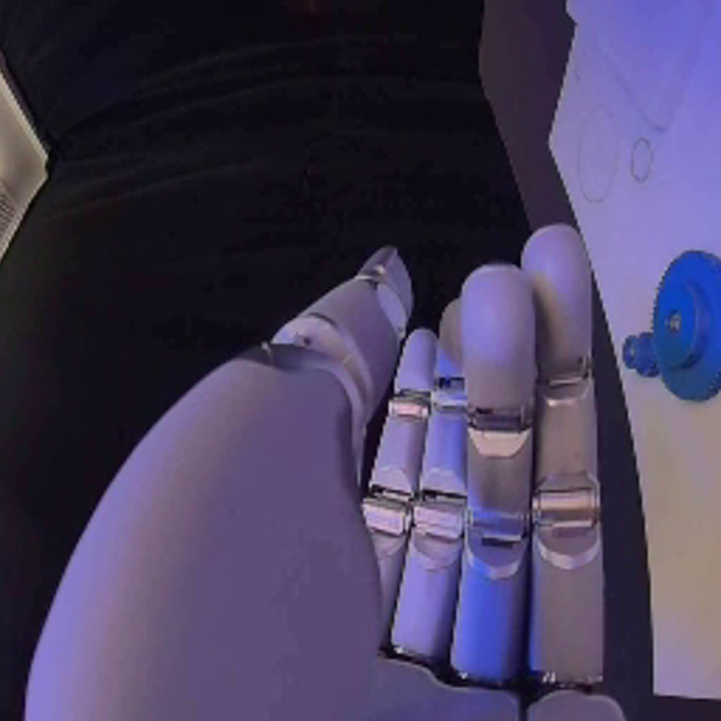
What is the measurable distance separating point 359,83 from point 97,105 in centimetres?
93.2

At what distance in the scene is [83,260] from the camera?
87.6 centimetres

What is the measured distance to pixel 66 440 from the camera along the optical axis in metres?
0.663

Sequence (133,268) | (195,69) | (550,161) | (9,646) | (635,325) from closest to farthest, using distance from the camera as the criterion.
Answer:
(635,325), (550,161), (9,646), (133,268), (195,69)

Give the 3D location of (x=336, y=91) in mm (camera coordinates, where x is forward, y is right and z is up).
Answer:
(1004, -54, 618)

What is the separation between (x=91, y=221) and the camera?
0.939 metres

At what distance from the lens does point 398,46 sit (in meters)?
0.994

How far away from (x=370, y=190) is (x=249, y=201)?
0.288 meters

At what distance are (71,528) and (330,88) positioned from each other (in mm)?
1105

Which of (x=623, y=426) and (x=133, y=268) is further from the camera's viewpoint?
(x=133, y=268)

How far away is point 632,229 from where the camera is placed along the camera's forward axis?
0.213m

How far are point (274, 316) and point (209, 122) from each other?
65.4 cm

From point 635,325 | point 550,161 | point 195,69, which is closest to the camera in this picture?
point 635,325

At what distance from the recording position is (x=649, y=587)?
0.582ft

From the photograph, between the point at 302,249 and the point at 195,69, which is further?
the point at 195,69

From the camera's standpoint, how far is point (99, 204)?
3.161 feet

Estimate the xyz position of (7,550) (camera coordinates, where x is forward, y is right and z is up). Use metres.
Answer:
(0.562, -0.784, -0.315)

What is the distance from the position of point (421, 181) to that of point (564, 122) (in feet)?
1.925

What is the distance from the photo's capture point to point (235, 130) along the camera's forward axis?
1004mm

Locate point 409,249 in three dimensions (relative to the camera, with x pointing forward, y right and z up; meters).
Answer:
(0.775, 0.102, 0.183)

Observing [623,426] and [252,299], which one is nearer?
[623,426]

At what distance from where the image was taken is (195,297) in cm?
77.6

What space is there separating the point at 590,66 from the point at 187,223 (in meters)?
0.877
